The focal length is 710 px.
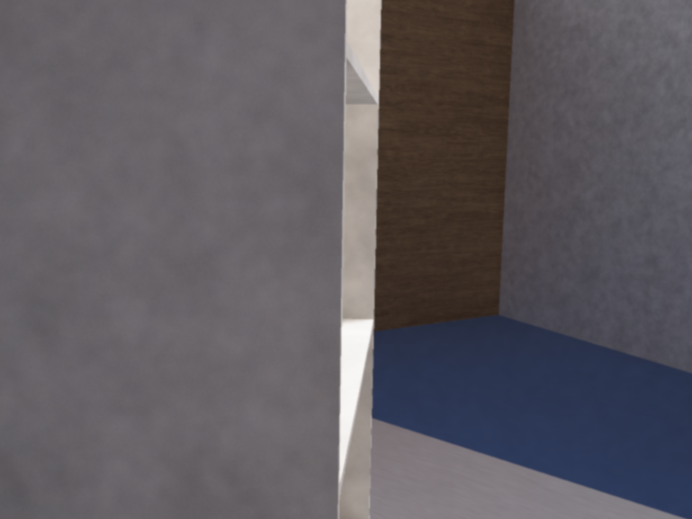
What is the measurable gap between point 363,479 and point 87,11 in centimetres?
55.6

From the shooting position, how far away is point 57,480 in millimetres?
363

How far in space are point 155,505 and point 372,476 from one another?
547 millimetres

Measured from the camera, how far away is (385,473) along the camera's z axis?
881 millimetres

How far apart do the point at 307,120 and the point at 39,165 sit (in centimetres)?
13.0

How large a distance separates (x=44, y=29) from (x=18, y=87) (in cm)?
3.0

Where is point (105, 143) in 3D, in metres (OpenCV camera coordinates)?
(-0.113, -0.054, 0.334)

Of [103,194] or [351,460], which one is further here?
[351,460]

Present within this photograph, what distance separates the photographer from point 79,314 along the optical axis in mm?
348

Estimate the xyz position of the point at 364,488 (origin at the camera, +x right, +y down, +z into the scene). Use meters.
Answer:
(0.020, 0.239, 0.743)

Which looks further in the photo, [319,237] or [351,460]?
[351,460]

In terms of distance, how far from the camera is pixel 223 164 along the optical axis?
1.086 ft

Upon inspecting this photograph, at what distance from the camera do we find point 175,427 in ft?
1.158

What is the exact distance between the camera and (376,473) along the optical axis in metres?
0.880

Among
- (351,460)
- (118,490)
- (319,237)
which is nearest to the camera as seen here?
(319,237)

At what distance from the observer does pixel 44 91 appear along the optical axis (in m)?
0.333

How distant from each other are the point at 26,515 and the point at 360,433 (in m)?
0.411

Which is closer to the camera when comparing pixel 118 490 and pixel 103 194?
pixel 103 194

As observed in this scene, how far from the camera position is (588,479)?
2.684 metres

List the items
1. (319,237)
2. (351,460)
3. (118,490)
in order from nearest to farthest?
1. (319,237)
2. (118,490)
3. (351,460)

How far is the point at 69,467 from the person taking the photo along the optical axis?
361 mm

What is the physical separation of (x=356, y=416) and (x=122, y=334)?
421mm

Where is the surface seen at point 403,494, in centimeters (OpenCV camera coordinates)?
(6.7, 27.2, 82.9)
